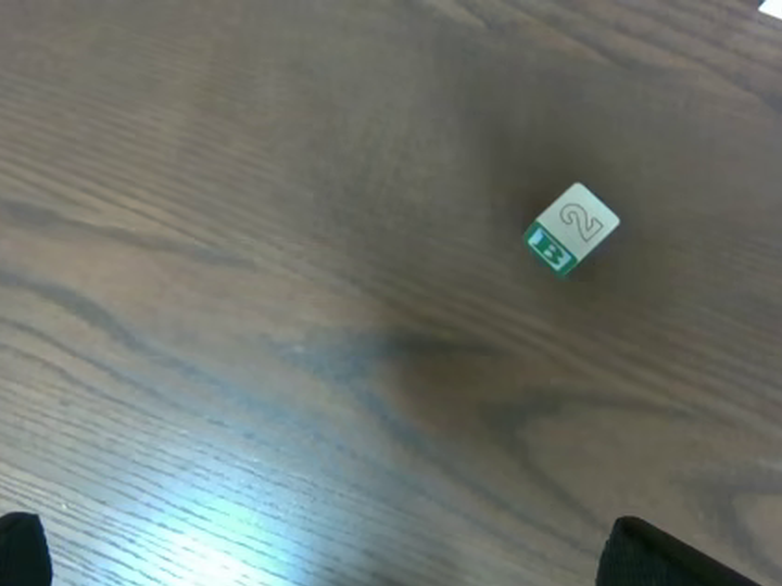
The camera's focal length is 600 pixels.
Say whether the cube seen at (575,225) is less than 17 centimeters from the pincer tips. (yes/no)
no

